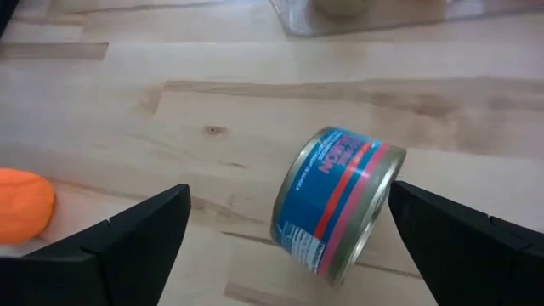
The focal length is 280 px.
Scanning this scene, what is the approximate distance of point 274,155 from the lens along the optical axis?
22.7cm

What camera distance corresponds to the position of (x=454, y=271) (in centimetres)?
7.6

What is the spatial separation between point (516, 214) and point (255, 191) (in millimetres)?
174

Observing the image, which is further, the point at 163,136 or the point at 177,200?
the point at 163,136

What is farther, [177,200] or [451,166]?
[451,166]

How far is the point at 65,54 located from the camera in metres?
0.337

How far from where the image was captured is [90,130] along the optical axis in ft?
0.954

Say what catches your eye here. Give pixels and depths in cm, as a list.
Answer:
- blue-and-red labelled tin can (336, 204): 12.4 cm

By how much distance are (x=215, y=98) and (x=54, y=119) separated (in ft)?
0.660

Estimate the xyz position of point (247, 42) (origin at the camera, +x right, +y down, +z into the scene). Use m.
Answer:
(-0.022, -0.104, 0.265)

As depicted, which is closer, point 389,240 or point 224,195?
point 389,240

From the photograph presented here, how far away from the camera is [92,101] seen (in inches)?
11.87

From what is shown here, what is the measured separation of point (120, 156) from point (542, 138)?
1.108 ft

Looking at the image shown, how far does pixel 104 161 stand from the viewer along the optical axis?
0.273m

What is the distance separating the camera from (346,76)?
22.8 centimetres

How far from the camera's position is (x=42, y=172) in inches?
11.55

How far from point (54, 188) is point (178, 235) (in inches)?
10.54

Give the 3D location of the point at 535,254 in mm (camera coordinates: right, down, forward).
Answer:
(55, 22, 57)
